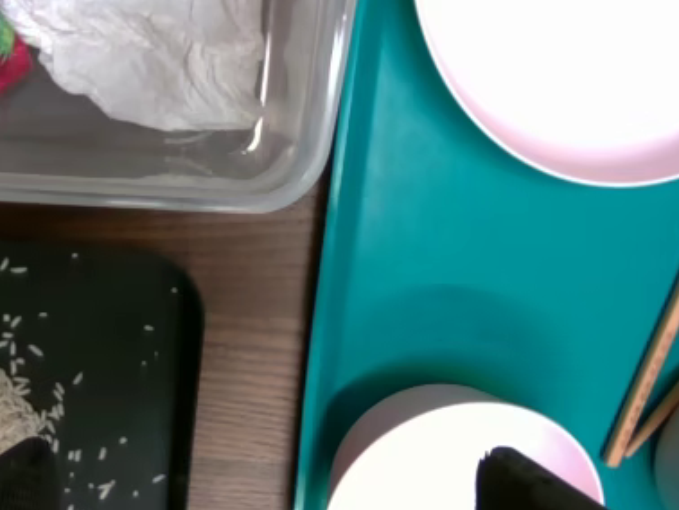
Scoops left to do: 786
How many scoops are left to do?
786 scoops
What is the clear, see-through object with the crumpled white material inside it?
A clear plastic container
Vertical offset of the pale bowl @ x=449, y=496 w.r.t. gripper axis, gripper frame. Give it in cm.
down by 15.7
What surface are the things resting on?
They are resting on a brown wood-grain surface.
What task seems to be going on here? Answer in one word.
Scooping
How much do the fingers need to go left or right to get in line with the pale bowl @ x=449, y=496? Give it in cm.
right by 8.9
